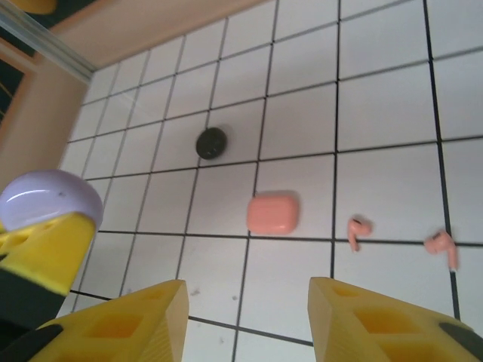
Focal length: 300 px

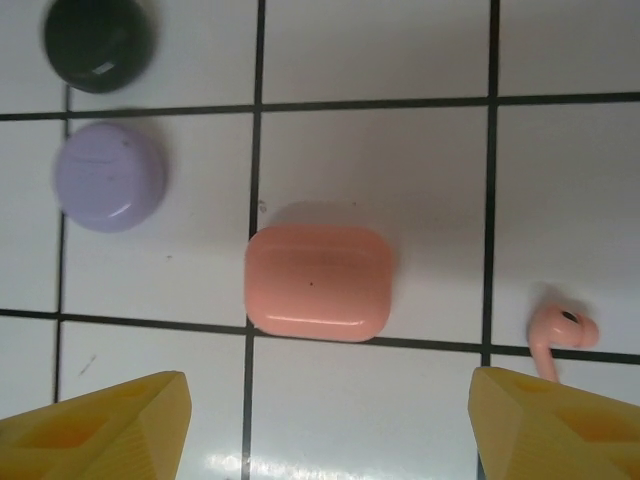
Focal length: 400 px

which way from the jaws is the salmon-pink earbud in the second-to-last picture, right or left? right
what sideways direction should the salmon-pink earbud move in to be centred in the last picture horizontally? left
